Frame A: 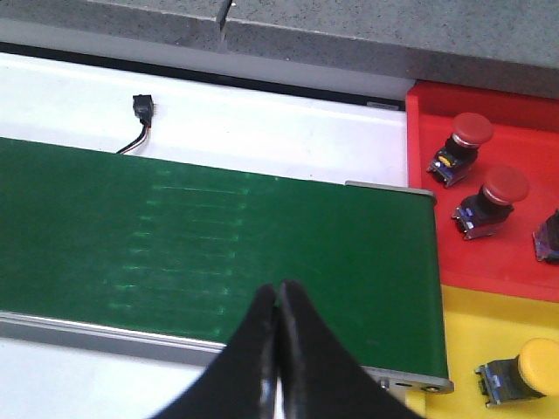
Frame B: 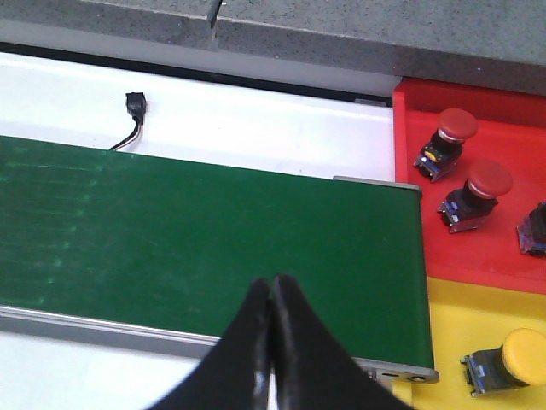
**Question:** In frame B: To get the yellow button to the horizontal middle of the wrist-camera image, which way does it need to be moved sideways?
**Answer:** left

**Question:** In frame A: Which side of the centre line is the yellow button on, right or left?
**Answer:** right

